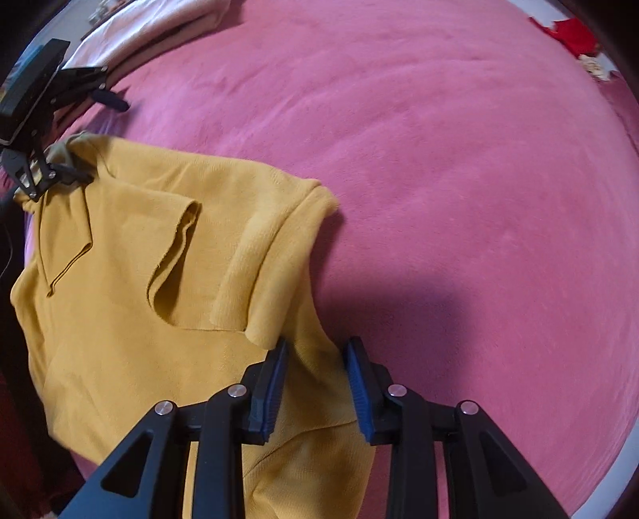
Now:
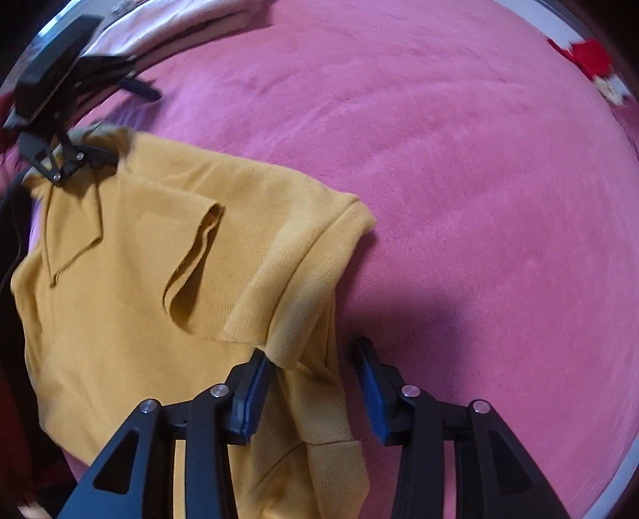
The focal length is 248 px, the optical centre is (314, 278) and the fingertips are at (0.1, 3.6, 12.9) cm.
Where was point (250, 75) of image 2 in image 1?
[221, 75]
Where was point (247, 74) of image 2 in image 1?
[217, 74]
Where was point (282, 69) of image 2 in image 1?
[251, 66]
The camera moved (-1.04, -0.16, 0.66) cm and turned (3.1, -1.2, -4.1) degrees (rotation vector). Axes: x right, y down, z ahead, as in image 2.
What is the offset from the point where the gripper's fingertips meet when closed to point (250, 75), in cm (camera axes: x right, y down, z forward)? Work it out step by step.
In image 1: (221, 75)
Lens distortion: too large to triangulate
Estimated depth ≈ 13.9 cm
Right of the camera ≈ -5.0 cm
Down from the camera ≈ -15.9 cm
From the fingertips = (right, down, depth) − fingertips = (-5.0, -15.9, 13.9) − (0.1, 3.6, 12.9) = (-5.1, -19.5, 1.0) cm
Between the fingers? no
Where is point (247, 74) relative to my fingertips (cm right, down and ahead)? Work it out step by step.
In image 1: (217, 74)
Lens distortion: too large to triangulate
Estimated depth ≈ 14.0 cm
Right of the camera ≈ -5.4 cm
Down from the camera ≈ -16.2 cm
From the fingertips = (right, down, depth) − fingertips = (-5.4, -16.2, 14.0) − (0.1, 3.6, 12.9) = (-5.5, -19.8, 1.1) cm
Between the fingers? no
